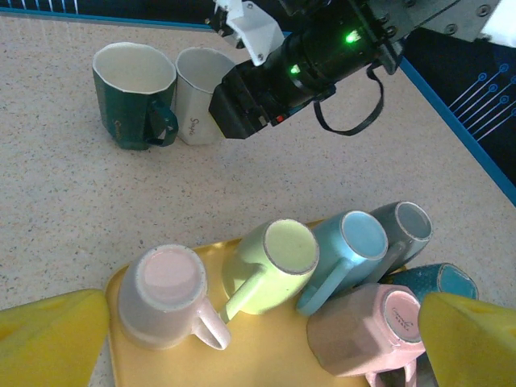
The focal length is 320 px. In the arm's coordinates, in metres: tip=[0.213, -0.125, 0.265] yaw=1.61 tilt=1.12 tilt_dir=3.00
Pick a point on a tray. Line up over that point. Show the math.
Tray: at (165, 366)
Where the gripper would land: (169, 378)
Error right in the image ≈ -0.006 m
Error up in the image ≈ 0.010 m
Image right, in the arm's axes = (cos(yaw), sin(yaw)) = (cos(1.61), sin(1.61)) = (-0.039, 0.999)
Image up, in the arm's axes = (-sin(yaw), cos(yaw)) = (-0.999, -0.039)
Move = error right * image right + error up * image up = -0.006 * (-0.039, 0.999) + 0.010 * (-0.999, -0.039) = (-0.010, -0.006) m
Target = tip + move = (0.213, -0.125) + (-0.010, -0.006) = (0.203, -0.131) m
Length of the move = sqrt((-0.010)^2 + (-0.006)^2) = 0.012 m
Lined up before the move (within 0.02 m)? 0.012 < 0.02, so yes
